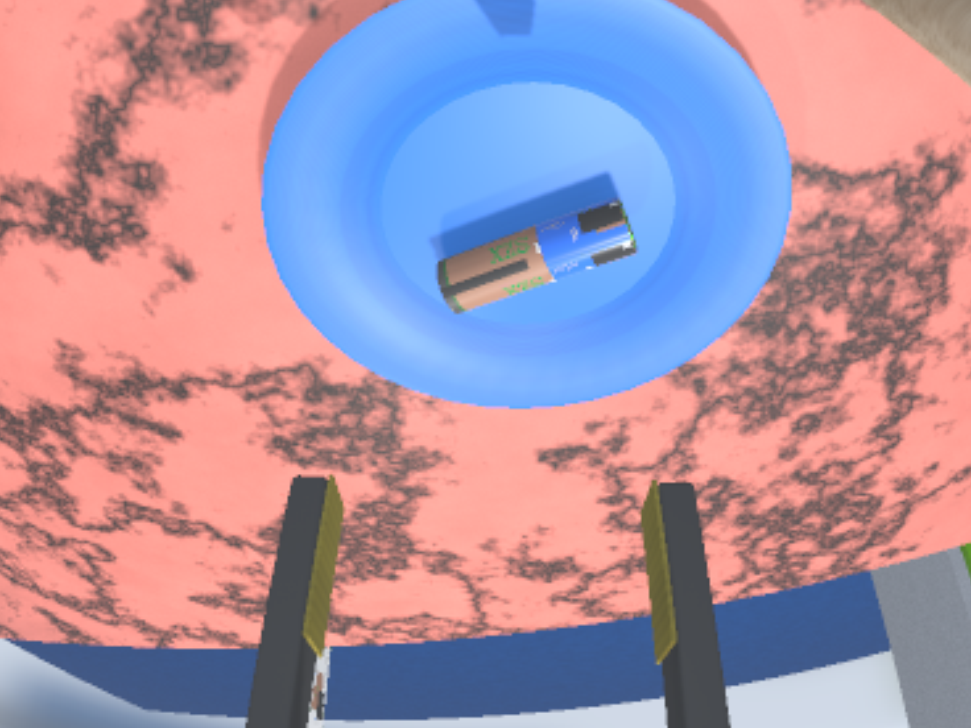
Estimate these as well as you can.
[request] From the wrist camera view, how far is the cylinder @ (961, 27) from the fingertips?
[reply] 160 millimeters
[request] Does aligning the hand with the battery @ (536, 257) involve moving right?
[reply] yes
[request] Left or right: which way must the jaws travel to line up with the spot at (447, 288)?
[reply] left
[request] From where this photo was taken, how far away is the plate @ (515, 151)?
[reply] 218 millimeters
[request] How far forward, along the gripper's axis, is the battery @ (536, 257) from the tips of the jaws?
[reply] 109 millimeters
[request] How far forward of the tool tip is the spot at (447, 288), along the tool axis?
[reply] 108 millimeters
